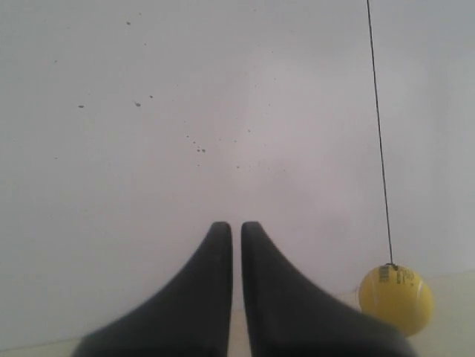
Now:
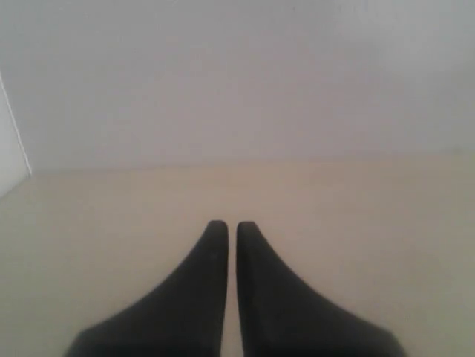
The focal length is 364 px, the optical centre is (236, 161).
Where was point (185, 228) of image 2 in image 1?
out of view
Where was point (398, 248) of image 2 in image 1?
out of view
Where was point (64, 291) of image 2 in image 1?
out of view
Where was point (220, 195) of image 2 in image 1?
out of view
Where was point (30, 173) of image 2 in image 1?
out of view
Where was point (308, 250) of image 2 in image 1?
out of view
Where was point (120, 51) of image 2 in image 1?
[25, 222]
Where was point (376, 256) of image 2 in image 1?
out of view
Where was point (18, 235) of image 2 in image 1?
out of view
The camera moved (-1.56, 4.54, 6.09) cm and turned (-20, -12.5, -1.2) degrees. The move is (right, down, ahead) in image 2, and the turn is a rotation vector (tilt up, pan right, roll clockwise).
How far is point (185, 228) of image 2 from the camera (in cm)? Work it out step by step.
In image 1: out of view, so can't triangulate
Depth ≈ 47.0 cm
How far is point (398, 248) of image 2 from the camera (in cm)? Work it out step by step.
In image 1: out of view, so can't triangulate
Depth ≈ 40.2 cm
